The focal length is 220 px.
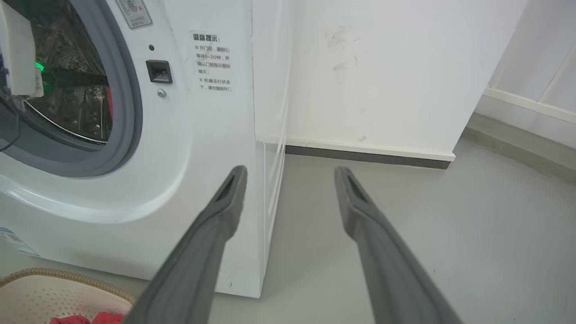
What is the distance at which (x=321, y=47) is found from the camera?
2.329 feet

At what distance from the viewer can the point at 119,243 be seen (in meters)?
0.391

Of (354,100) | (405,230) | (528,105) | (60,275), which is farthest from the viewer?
(528,105)

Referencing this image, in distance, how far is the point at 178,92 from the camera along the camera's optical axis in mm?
229

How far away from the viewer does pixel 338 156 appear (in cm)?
92.8

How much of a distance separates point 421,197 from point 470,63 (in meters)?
0.460

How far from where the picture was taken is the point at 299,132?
2.938 feet

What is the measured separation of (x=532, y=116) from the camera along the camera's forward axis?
1084mm

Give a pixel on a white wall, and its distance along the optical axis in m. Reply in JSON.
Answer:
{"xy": [382, 68], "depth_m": 0.720}

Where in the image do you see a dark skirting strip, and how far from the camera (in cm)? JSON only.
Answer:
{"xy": [369, 155], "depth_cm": 90.1}

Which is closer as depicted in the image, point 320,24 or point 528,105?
point 320,24

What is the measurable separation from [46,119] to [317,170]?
74.8 centimetres

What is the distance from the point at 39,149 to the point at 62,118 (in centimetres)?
8.3

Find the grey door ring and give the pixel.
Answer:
(130,112)

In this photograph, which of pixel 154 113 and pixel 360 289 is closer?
pixel 154 113

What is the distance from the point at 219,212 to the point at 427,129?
0.922 m

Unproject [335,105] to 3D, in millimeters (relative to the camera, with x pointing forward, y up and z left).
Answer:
(811, 199, -180)

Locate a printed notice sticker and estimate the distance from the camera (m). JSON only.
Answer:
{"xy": [212, 63], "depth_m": 0.192}

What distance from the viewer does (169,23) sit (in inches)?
6.94

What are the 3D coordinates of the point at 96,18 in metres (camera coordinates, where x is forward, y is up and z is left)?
(0.195, 0.130, 0.174)

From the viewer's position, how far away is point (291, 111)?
0.847 metres
